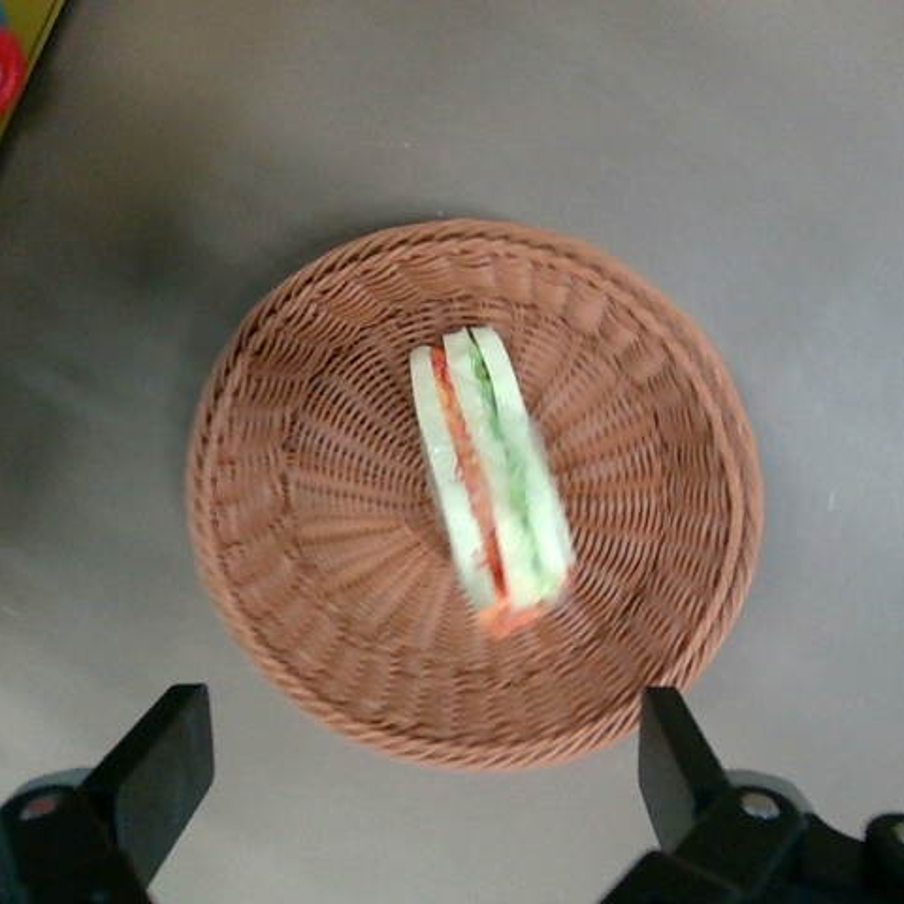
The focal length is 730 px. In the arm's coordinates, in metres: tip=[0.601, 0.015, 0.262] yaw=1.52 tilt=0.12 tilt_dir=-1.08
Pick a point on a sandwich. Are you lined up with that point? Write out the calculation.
Sandwich: pixel (500, 498)
Where the gripper would land: (490, 504)
Gap right in the image ~ 0.003 m
Gap up in the image ~ 0.001 m
Image right, in the arm's axes = (cos(yaw), sin(yaw)) = (cos(1.52), sin(1.52)) = (0.051, 0.999)
Image up, in the arm's axes = (-sin(yaw), cos(yaw)) = (-0.999, 0.051)
Move = gap right * image right + gap up * image up = 0.003 * (0.051, 0.999) + 0.001 * (-0.999, 0.051) = (-0.001, 0.003) m
New position = tip + move = (0.601, 0.015) + (-0.001, 0.003) = (0.600, 0.018) m
Length of the move = sqrt((-0.001)**2 + 0.003**2) = 0.003 m
Lined up (within 0.02 m)? 0.003 < 0.02, so yes
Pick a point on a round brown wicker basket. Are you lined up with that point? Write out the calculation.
Round brown wicker basket: pixel (322, 556)
Where the gripper would land: (490, 504)
Gap right in the image ~ -0.108 m
Gap up in the image ~ -0.062 m
Image right, in the arm's axes = (cos(yaw), sin(yaw)) = (cos(1.52), sin(1.52)) = (0.051, 0.999)
Image up, in the arm's axes = (-sin(yaw), cos(yaw)) = (-0.999, 0.051)
Move = gap right * image right + gap up * image up = -0.108 * (0.051, 0.999) + (-0.062) * (-0.999, 0.051) = (0.056, -0.111) m
New position = tip + move = (0.601, 0.015) + (0.056, -0.111) = (0.657, -0.096) m
Length of the move = sqrt(0.056**2 + (-0.111)**2) = 0.124 m
Lined up (within 0.02 m)? 0.124 >= 0.02, so no
